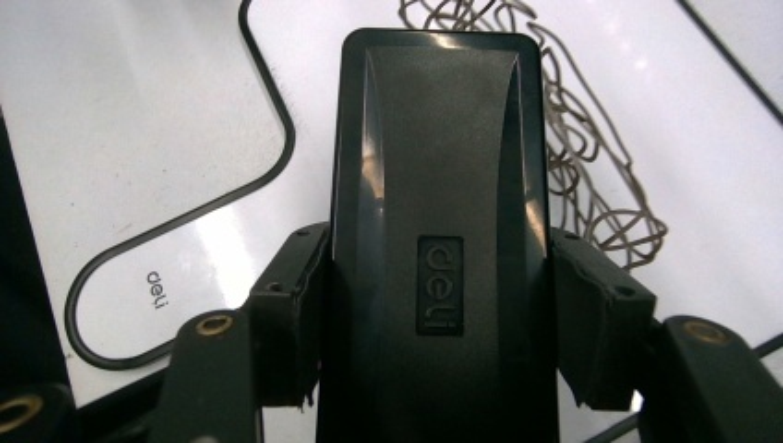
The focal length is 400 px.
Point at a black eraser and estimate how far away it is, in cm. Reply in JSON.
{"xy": [434, 229], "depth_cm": 7.8}
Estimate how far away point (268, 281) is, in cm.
6.3
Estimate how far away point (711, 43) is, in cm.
15.3
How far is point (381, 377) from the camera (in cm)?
7.2
